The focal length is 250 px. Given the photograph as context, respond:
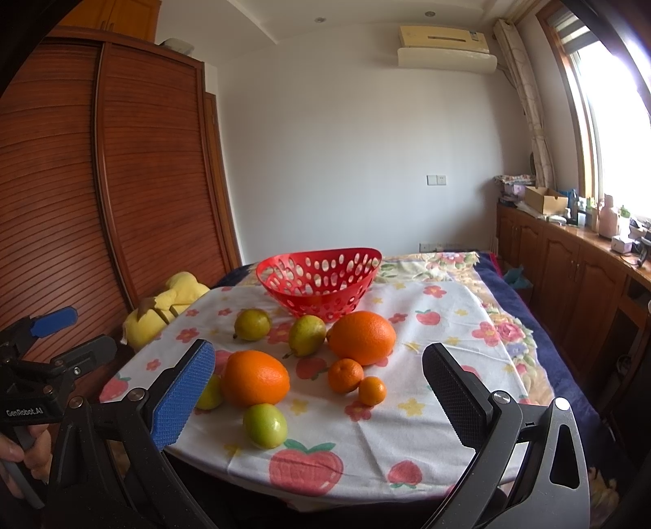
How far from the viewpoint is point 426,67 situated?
1.453 meters

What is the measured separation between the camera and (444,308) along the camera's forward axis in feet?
1.470

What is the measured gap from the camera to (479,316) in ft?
1.296

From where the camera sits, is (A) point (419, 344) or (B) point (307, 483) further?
(A) point (419, 344)

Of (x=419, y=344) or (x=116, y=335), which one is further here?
(x=116, y=335)

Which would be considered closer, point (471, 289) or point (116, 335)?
point (116, 335)

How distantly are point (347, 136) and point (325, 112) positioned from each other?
0.294 m

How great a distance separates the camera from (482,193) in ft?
5.838

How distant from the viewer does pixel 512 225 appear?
1.540m

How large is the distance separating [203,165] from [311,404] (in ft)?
4.431

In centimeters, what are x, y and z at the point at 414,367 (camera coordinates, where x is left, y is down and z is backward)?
(-13.8, 14.0, -32.3)

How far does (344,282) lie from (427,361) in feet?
1.524

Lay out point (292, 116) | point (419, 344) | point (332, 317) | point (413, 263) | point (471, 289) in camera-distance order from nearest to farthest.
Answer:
point (419, 344) → point (332, 317) → point (471, 289) → point (413, 263) → point (292, 116)

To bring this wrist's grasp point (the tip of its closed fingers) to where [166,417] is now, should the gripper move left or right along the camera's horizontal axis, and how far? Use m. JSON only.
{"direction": "left", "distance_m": 0.053}

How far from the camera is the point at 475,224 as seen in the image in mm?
1897

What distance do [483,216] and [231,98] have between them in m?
2.642

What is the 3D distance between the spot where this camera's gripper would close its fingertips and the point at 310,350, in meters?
0.250

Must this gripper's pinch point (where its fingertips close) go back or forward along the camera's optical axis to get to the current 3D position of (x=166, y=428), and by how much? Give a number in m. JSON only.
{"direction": "back", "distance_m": 0.068}

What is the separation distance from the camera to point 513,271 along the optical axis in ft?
4.575

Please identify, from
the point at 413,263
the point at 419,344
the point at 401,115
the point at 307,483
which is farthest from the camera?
the point at 401,115

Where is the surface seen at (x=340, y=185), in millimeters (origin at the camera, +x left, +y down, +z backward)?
(-188, -728, -2091)

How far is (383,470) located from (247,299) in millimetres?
494

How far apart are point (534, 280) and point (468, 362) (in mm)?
1581

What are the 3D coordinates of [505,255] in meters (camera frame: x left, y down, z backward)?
(-1.585, -0.122, -1.698)

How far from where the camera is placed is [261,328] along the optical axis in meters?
0.415

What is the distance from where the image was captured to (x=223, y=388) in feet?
0.886

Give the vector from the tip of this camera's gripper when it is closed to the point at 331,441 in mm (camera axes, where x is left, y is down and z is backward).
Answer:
(-14, 155, -104)
